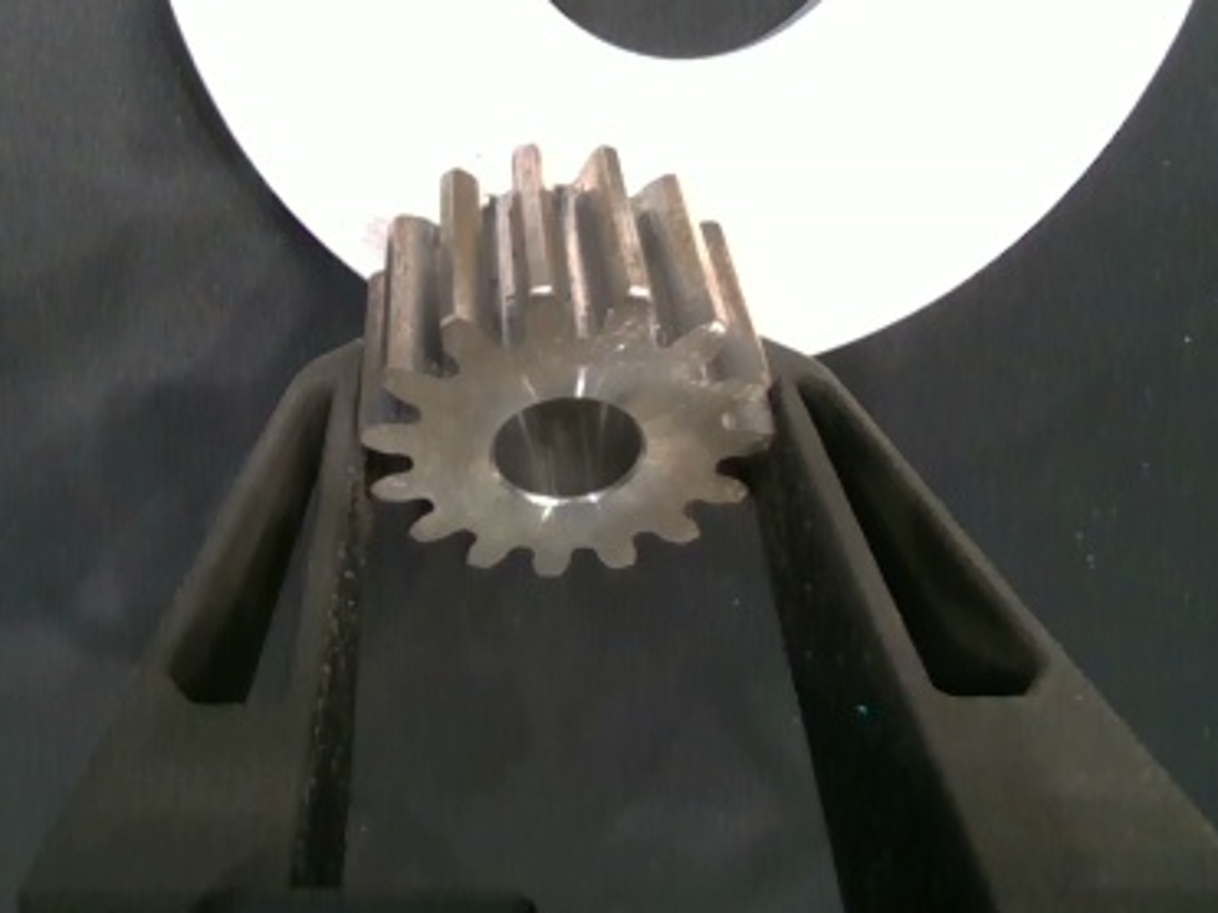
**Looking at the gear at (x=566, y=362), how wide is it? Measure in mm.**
About 38 millimetres across.

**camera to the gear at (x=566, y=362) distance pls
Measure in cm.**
It's 10.0 centimetres away.

